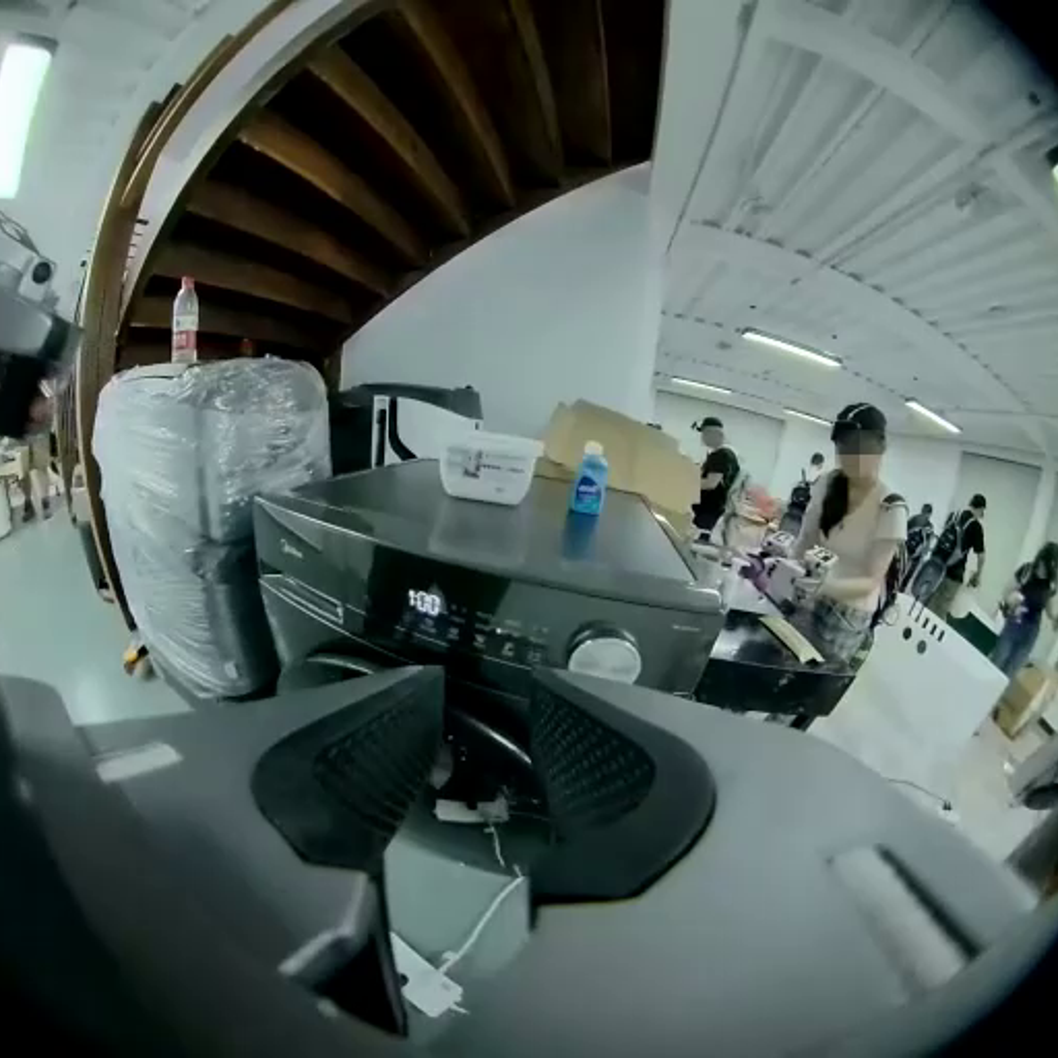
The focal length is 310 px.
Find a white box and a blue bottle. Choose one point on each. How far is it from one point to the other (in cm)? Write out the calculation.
White box: pixel (488, 468), depth ≈ 46.5 cm
Blue bottle: pixel (589, 480), depth ≈ 47.3 cm
Difference in the image plane ≈ 16.0 cm
Depth difference = 47.3 - 46.5 = 0.8 cm
Distance = √(difference in the image plane² + depth difference²) = √(16.0² + 0.8²) = 16.0 cm
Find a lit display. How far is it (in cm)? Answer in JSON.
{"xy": [426, 604], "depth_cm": 30.4}
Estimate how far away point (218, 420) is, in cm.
52.7
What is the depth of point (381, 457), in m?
1.26
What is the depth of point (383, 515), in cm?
38.1
